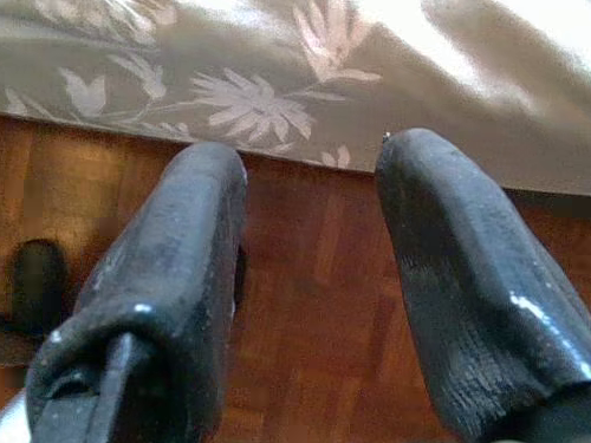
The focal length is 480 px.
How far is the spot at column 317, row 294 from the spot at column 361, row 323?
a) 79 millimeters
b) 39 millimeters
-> a)
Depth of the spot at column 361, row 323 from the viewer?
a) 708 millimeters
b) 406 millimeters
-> a)
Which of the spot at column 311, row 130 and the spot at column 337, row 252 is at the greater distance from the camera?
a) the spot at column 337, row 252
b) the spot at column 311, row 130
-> a)
